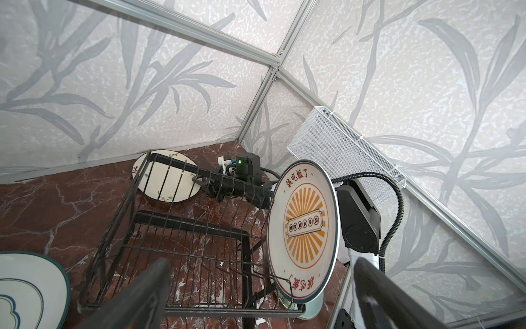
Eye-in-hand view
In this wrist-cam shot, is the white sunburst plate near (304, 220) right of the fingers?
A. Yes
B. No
A
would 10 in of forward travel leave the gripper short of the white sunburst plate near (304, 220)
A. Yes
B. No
B
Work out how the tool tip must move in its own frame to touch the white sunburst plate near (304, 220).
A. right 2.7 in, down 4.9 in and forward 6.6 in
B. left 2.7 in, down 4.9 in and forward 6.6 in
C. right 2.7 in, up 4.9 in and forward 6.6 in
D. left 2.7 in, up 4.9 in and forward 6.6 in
A
